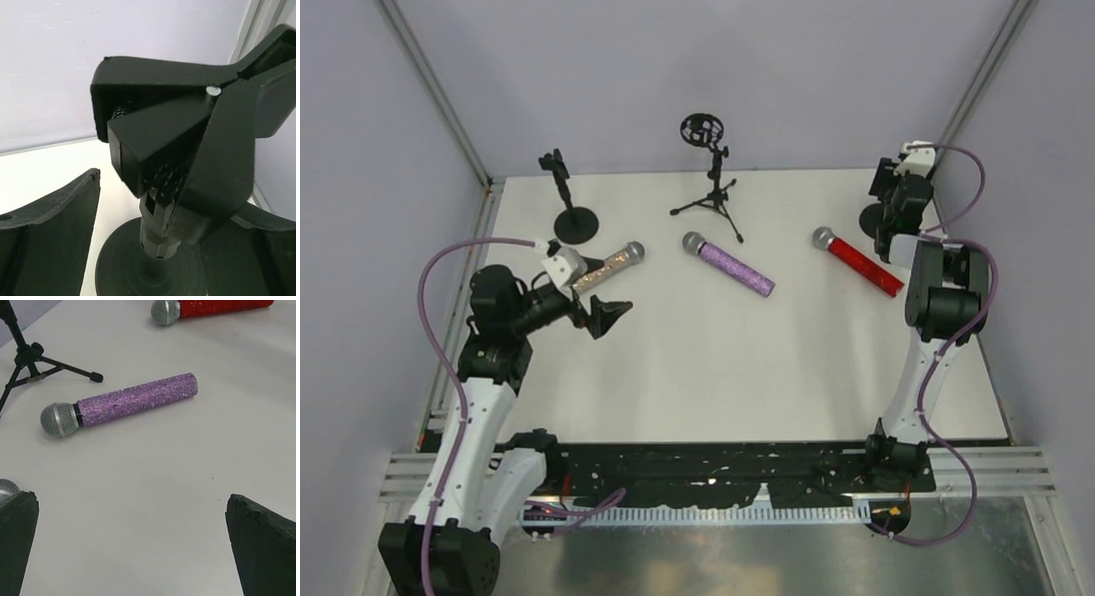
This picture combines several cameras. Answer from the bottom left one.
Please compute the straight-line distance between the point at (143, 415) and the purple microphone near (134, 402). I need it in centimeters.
around 3.0 centimetres
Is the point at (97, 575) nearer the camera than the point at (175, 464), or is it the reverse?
the point at (97, 575)
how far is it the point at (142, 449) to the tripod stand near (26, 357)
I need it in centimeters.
around 23.5 centimetres
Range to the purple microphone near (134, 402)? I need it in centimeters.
around 48.0 centimetres
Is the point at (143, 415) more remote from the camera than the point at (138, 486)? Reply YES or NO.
YES
